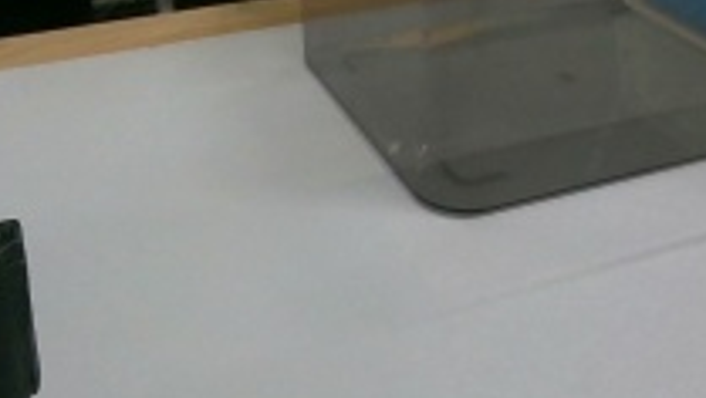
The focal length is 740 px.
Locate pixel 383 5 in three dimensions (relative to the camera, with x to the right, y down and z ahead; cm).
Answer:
(1.1, -7.1, 27.1)

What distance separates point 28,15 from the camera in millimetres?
1659

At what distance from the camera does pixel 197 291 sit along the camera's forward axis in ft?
0.796

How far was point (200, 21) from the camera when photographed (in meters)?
0.466

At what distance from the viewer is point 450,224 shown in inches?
10.78

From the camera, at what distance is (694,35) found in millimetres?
266

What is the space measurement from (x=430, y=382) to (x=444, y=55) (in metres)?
0.104

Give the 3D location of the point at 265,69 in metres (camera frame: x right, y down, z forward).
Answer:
(-0.046, -0.067, 0.380)

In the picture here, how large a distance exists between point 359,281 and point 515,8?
0.329 feet

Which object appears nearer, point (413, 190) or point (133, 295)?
point (133, 295)

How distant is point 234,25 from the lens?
437 millimetres

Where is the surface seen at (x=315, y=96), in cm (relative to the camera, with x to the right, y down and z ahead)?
(-1.8, -4.9, 35.4)

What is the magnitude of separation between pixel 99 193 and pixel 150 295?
0.219ft

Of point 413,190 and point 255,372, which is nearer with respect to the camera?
point 255,372

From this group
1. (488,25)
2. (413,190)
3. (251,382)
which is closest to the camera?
(251,382)

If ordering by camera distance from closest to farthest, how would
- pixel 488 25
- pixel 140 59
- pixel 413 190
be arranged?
pixel 488 25 < pixel 413 190 < pixel 140 59

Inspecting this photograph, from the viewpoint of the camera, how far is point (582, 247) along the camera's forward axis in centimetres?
26.2

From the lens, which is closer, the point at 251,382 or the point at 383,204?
the point at 251,382

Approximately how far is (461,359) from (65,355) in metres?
0.120

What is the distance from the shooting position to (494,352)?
8.76 inches

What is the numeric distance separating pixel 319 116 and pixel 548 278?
0.138m

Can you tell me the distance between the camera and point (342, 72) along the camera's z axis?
1.076 ft

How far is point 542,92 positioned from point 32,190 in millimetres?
200
